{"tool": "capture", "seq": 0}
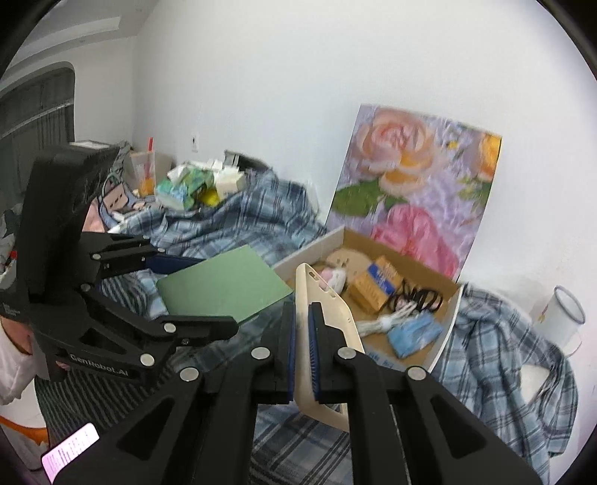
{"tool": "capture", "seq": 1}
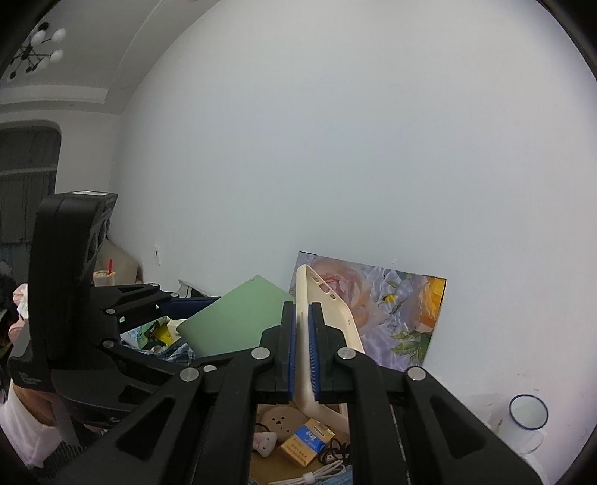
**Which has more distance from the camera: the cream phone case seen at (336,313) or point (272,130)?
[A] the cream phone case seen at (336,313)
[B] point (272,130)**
B

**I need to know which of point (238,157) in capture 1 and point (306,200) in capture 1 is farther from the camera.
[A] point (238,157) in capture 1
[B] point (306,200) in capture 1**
A

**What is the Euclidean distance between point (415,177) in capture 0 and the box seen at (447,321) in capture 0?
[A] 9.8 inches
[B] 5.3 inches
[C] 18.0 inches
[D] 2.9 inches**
A

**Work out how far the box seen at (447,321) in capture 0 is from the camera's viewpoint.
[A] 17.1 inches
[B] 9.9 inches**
B

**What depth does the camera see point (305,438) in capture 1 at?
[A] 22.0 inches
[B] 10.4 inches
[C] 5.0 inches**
B

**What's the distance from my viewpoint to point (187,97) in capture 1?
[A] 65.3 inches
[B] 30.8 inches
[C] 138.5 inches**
B

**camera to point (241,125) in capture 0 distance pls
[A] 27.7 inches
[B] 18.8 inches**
A

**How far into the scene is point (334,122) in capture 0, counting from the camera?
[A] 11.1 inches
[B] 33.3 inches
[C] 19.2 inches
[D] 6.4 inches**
C

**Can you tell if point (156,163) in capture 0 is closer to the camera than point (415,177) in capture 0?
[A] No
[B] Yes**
A

